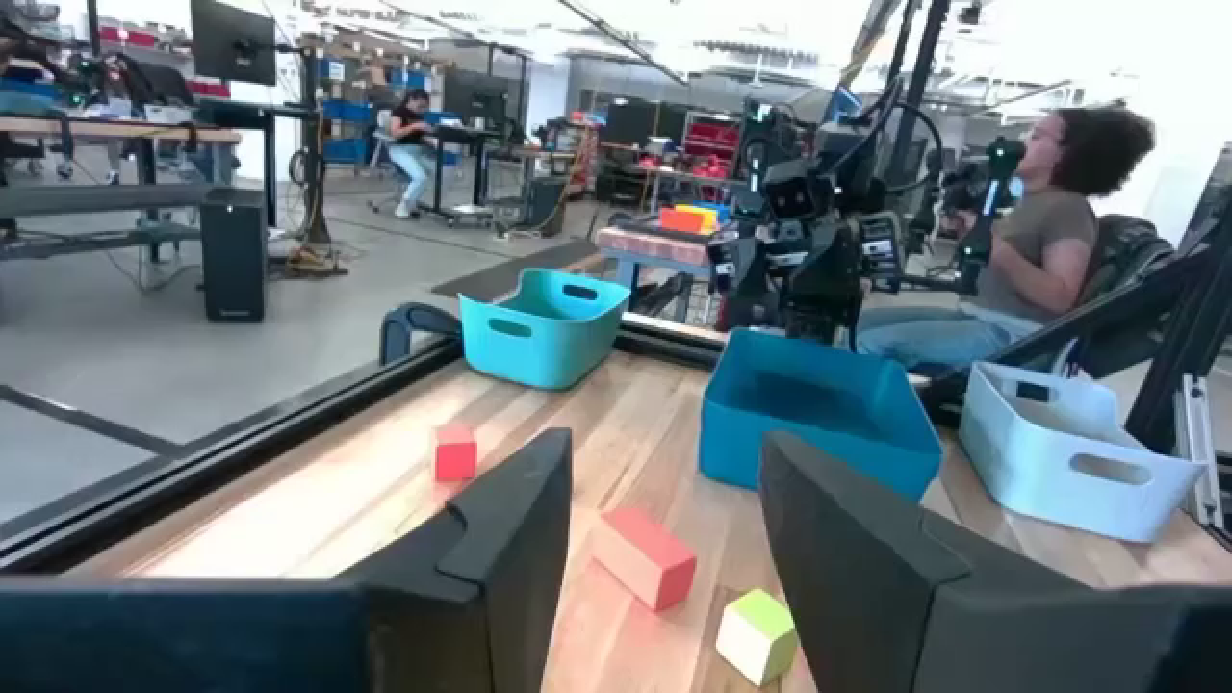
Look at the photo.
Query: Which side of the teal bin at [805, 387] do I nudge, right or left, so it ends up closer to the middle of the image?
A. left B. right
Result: B.
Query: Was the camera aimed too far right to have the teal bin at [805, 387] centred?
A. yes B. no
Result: B.
